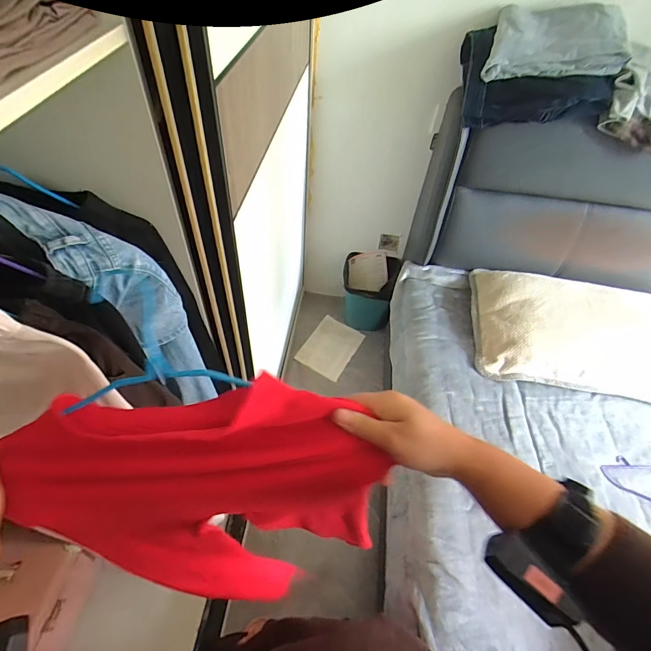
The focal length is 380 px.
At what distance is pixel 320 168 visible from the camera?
1666mm

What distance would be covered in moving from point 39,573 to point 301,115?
1397 mm

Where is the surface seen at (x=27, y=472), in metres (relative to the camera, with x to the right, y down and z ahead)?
(-0.298, 0.147, 0.374)

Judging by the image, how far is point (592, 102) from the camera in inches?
37.18

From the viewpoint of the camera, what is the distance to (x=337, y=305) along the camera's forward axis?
1.902 metres

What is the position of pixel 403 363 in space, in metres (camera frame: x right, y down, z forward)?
(0.251, 0.122, 1.231)

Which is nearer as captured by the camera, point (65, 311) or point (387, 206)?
point (65, 311)

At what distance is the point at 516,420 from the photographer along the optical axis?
1.077 meters

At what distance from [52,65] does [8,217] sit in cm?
24.0

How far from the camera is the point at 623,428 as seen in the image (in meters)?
1.094

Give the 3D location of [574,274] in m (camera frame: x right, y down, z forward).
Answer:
(0.826, -0.169, 1.279)

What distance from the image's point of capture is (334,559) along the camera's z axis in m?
1.234

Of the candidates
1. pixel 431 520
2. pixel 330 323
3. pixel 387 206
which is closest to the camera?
pixel 431 520

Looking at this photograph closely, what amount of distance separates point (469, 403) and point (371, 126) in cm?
108.3

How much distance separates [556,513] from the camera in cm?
30.0

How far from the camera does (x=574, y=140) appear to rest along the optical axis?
102.7cm

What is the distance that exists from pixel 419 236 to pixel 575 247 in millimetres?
489

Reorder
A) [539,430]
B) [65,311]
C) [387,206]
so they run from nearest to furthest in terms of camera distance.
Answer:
[65,311] < [539,430] < [387,206]

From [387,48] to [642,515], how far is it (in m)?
1.544

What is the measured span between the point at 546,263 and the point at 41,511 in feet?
4.720

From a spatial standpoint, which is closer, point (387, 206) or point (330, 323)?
point (387, 206)

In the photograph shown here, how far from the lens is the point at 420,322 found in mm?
1243

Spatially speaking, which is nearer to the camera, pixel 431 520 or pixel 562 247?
pixel 431 520
